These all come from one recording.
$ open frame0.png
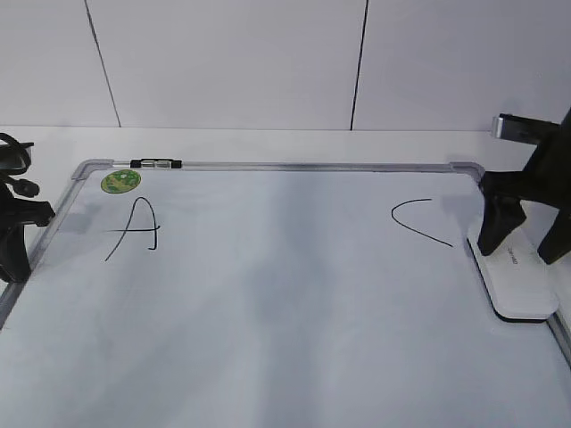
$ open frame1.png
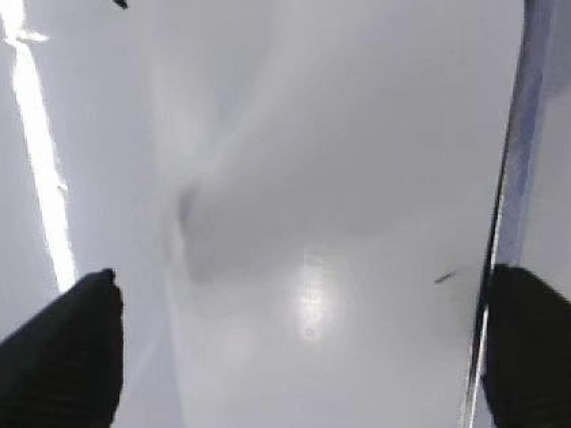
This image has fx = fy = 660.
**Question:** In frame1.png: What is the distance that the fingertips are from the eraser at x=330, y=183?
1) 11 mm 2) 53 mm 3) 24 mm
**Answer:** 3)

